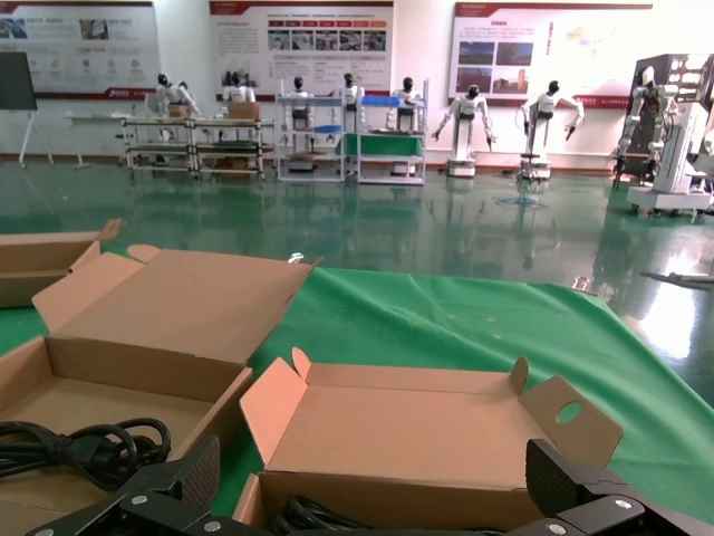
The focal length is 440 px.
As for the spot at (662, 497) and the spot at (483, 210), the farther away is the spot at (483, 210).
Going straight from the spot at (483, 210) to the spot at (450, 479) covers 4.507 m.
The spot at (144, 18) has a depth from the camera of 5.926 m.
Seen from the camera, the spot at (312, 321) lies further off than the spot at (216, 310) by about 0.137 m.
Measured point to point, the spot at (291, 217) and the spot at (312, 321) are 3.751 m apart.
